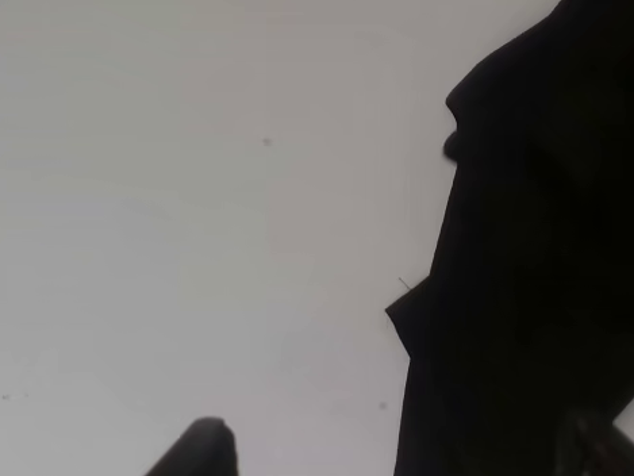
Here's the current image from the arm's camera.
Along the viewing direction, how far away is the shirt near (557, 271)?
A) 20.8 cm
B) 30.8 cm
B

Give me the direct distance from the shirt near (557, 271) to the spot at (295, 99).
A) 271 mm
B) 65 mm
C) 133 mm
C

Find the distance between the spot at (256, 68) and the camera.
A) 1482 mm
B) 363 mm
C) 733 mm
B

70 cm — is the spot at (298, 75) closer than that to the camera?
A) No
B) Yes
B

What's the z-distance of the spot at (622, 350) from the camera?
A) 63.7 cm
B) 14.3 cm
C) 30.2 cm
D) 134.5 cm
C

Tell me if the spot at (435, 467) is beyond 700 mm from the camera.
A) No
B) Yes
A

